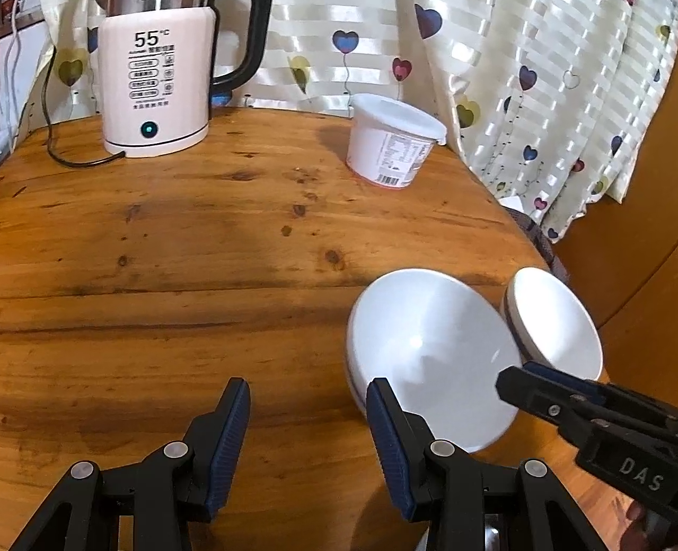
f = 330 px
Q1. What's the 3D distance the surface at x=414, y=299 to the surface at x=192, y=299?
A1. 15.0 cm

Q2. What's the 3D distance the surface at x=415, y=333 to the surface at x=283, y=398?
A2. 8.9 cm

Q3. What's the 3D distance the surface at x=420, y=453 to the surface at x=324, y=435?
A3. 11.7 cm

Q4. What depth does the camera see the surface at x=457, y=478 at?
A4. 6.3 cm

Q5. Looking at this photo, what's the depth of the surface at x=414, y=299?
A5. 19.5 cm

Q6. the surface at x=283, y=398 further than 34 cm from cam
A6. no

